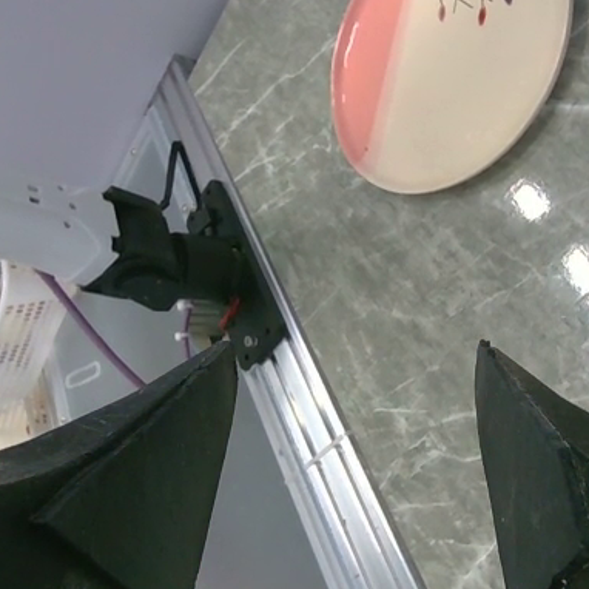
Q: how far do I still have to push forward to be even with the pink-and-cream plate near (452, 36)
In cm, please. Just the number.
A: 32.2
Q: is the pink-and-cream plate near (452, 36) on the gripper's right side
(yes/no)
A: yes
